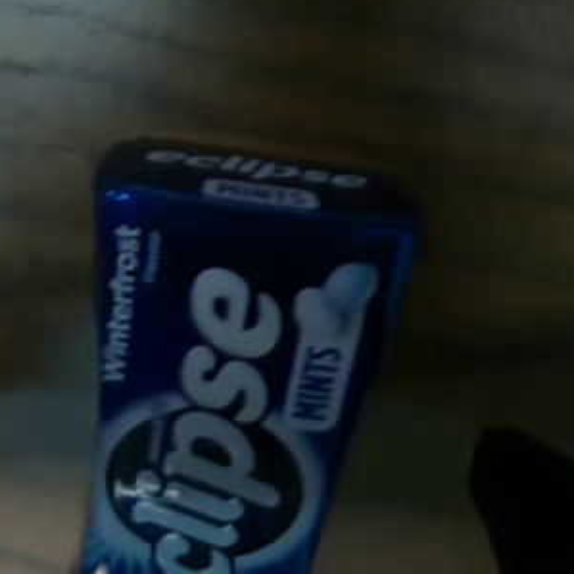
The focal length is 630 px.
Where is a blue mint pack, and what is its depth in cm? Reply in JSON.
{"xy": [256, 248], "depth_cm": 7.1}
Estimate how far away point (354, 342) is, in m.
0.074
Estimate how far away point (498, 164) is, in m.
0.089
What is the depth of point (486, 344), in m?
0.099
